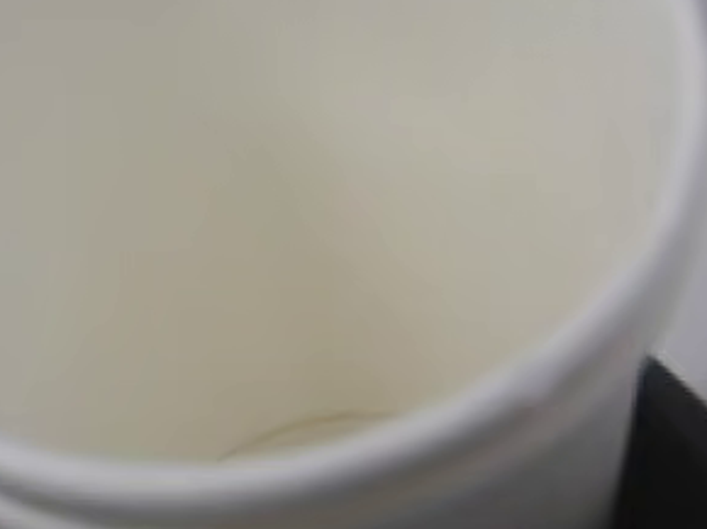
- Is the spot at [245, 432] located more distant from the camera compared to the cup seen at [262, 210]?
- yep
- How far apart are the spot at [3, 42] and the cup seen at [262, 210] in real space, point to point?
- Roughly 1.6 in.
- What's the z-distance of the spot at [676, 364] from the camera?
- Estimated at 8.2 in.
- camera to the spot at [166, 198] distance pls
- Depth: 5.2 in.
